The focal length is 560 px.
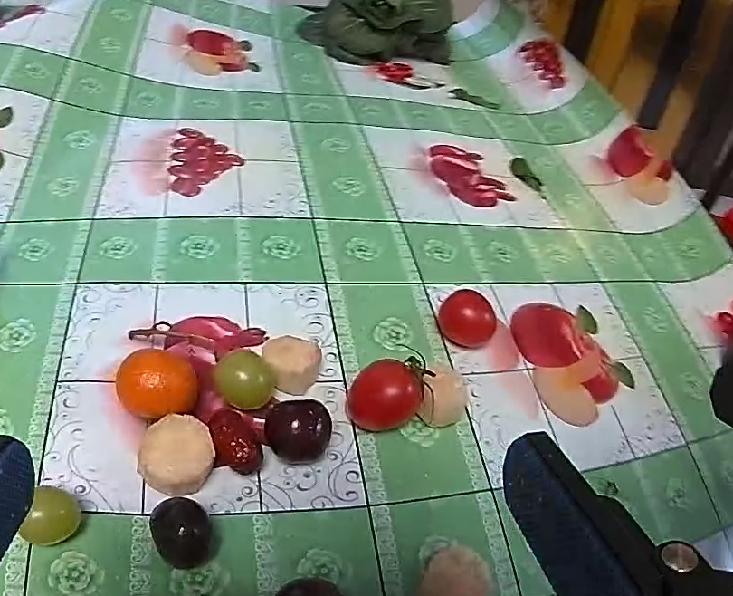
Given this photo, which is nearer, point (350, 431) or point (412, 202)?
point (350, 431)

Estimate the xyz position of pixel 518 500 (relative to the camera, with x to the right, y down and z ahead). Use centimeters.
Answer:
(3.2, 4.1, 10.7)

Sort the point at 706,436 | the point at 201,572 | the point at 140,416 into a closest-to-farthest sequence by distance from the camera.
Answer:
1. the point at 201,572
2. the point at 140,416
3. the point at 706,436

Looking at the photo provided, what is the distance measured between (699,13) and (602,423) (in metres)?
1.487

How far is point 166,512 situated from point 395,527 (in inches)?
3.78

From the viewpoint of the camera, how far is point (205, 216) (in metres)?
0.338

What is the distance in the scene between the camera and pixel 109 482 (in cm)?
20.7

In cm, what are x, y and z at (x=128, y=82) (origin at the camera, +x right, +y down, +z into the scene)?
(-20.3, -18.9, 42.8)

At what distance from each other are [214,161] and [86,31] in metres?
0.216

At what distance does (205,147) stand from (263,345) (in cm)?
20.8

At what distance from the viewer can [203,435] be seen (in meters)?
0.216

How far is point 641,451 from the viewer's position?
0.919 feet

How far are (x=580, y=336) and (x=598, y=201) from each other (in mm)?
186

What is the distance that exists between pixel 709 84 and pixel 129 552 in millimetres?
1912

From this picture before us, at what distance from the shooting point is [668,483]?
0.267m

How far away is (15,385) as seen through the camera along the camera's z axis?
0.736 feet

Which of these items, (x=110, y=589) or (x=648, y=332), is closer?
(x=110, y=589)

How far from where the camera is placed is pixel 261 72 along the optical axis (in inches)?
20.16

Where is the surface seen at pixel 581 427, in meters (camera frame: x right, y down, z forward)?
(0.120, 0.070, 0.285)

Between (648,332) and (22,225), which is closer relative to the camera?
(22,225)

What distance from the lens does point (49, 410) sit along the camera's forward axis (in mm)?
221

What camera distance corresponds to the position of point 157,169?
36.4cm

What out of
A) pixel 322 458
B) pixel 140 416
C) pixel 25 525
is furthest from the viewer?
pixel 322 458
